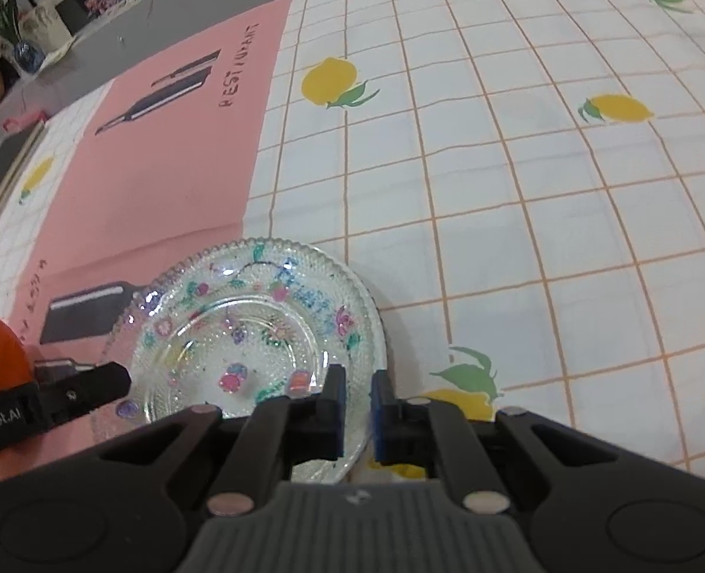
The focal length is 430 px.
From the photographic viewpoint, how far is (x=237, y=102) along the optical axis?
13.98 inches

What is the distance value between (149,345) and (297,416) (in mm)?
165

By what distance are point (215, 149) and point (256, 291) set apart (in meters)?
0.167

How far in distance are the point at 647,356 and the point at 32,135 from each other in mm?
790

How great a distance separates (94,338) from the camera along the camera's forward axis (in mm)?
279

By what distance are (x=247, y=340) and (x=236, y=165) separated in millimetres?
154

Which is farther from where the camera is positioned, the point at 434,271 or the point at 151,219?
the point at 151,219

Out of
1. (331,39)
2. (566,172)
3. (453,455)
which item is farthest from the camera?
(331,39)

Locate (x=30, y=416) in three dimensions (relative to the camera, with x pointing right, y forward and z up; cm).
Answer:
(-11.9, 12.3, -4.9)

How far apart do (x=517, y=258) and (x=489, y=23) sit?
230 millimetres

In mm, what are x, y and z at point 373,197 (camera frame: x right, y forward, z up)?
(12, 251, 52)

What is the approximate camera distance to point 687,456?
0.133 metres

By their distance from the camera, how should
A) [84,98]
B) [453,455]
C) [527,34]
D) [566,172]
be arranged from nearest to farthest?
[453,455] < [566,172] < [527,34] < [84,98]

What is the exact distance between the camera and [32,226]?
1.332ft

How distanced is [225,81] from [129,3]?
58.40 inches

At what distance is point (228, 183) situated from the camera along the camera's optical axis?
30.2 cm

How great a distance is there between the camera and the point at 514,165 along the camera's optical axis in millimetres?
229

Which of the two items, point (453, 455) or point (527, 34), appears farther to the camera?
point (527, 34)

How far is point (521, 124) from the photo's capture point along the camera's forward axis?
0.241 m

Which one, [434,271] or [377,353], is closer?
[377,353]

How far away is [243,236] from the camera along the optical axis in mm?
271

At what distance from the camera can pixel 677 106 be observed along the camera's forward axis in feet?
0.682

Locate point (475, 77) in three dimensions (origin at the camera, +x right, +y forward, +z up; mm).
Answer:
(86, 274, 147)
